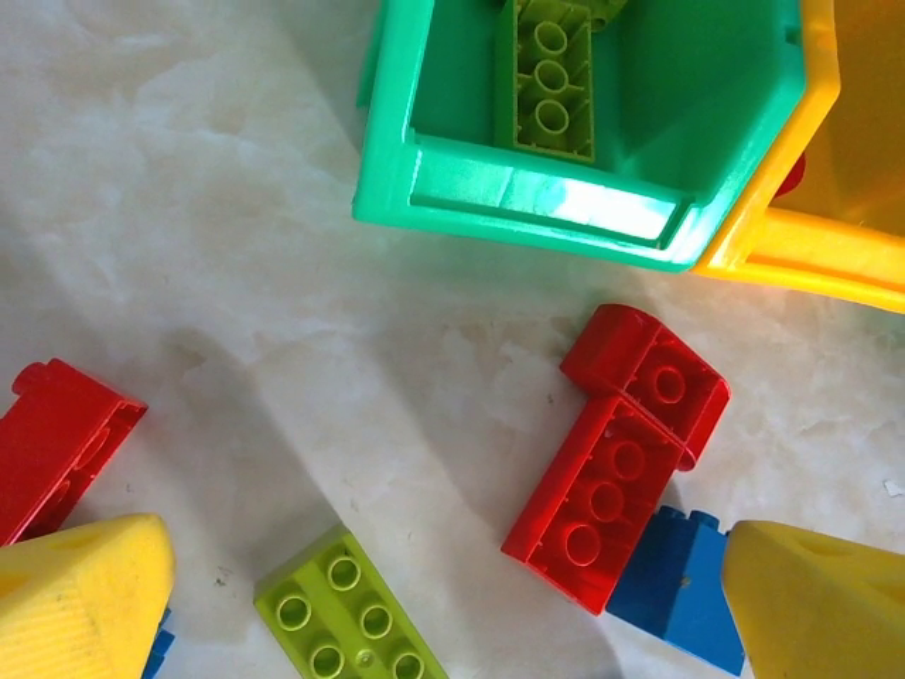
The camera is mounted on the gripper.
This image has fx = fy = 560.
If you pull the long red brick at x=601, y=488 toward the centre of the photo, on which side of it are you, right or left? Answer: left
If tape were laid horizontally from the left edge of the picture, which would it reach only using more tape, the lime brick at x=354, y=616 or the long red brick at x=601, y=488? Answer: the long red brick
